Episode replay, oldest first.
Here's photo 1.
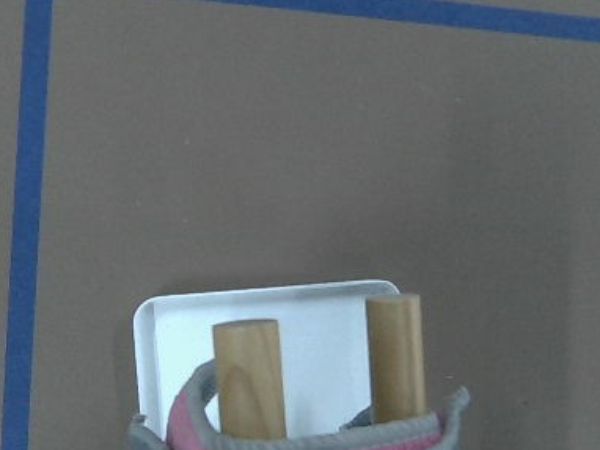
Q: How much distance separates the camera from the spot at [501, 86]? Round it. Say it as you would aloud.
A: thirty-one centimetres
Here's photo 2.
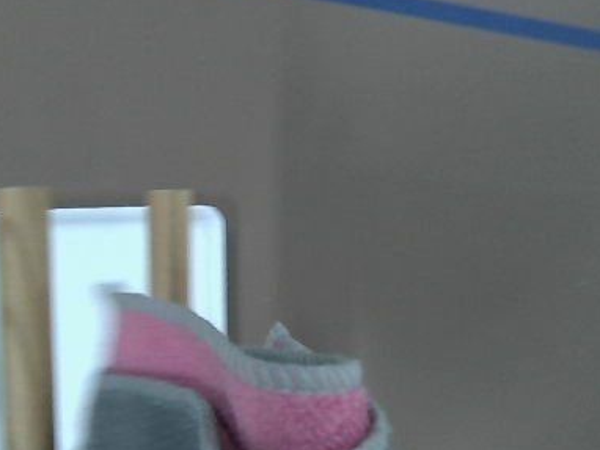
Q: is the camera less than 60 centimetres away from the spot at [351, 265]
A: yes
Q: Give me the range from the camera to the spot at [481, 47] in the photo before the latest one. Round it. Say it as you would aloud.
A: thirty-one centimetres
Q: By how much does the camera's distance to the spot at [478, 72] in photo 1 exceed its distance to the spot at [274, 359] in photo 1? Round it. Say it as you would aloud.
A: fifteen centimetres
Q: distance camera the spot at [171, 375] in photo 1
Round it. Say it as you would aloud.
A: twenty-eight centimetres
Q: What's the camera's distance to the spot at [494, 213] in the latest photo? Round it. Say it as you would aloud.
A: forty centimetres
